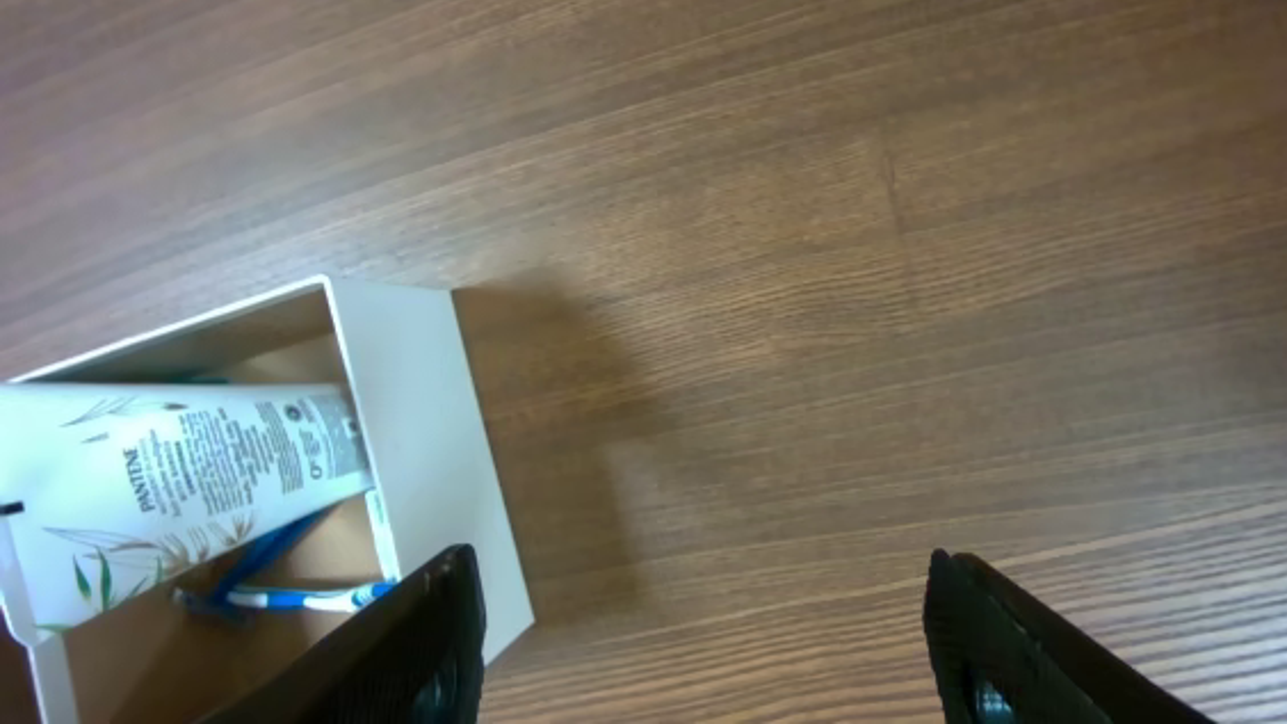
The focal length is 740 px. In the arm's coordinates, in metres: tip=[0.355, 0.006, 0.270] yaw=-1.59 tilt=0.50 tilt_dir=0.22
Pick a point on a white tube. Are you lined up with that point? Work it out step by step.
White tube: at (154, 473)
Spot straight below the gripper: (797, 409)
Gap right in the picture ≈ -0.204 m
Gap up in the picture ≈ -0.011 m
Picture right, in the arm's axes = (cos(yaw), sin(yaw)) = (cos(-1.59), sin(-1.59)) = (-0.019, -1.000)
Picture up, in the arm's axes = (-sin(yaw), cos(yaw)) = (1.000, -0.019)
Move = gap right × picture right + gap up × picture up = -0.204 × (-0.019, -1.000) + (-0.011) × (1.000, -0.019) = (-0.007, 0.204) m
Target = tip + move = (0.355, 0.006) + (-0.007, 0.204) = (0.348, 0.210) m
Length of the move = √((-0.007)² + 0.204²) = 0.204 m
Lined up (within 0.02 m)? 0.204 ≥ 0.02, so no
